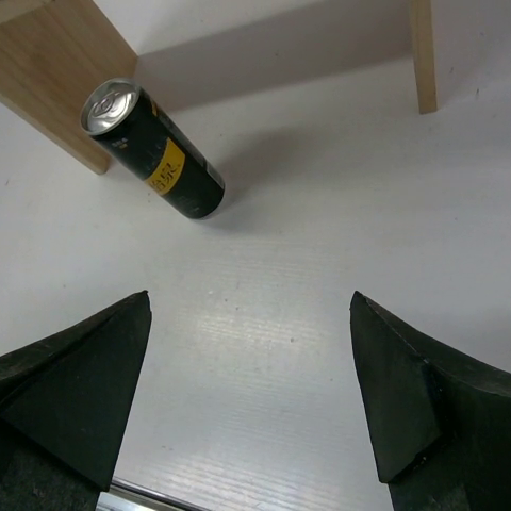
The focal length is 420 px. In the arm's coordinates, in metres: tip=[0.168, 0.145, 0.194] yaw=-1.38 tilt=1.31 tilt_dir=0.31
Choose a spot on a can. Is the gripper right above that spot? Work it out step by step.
Can: pixel (122, 117)
Going straight down, the gripper lands at: (361, 374)
Error right in the image ≈ -0.129 m
Error up in the image ≈ 0.171 m
Image right, in the arm's axes = (cos(yaw), sin(yaw)) = (cos(-1.38), sin(-1.38)) = (0.190, -0.982)
Image up, in the arm's axes = (-sin(yaw), cos(yaw)) = (0.982, 0.190)
Move = error right × image right + error up × image up = -0.129 × (0.190, -0.982) + 0.171 × (0.982, 0.190) = (0.143, 0.159) m
New position = tip + move = (0.168, 0.145) + (0.143, 0.159) = (0.311, 0.304) m
Length of the move = √(0.143² + 0.159²) = 0.214 m
Lined up (within 0.02 m)? 0.214 ≥ 0.02, so no
